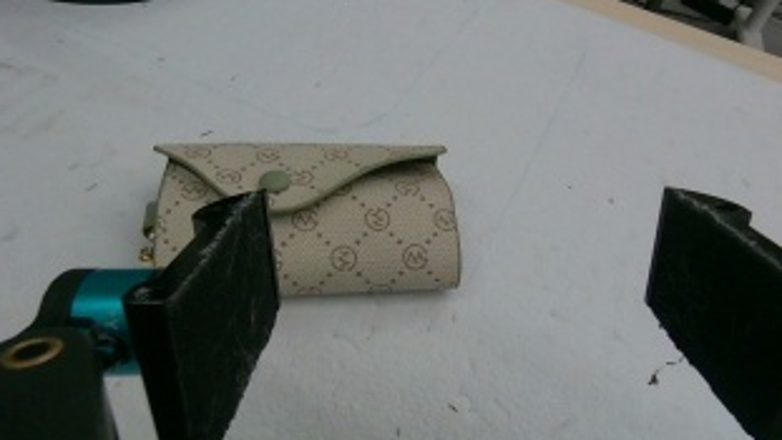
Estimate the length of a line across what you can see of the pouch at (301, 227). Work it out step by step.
Physical size ≈ 5.6 cm
Edge pixels: (301, 144), (301, 295)
Apparent size = 295 − 144 = 151 px
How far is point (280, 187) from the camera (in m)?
0.180
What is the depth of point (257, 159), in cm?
19.2
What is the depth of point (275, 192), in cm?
18.0
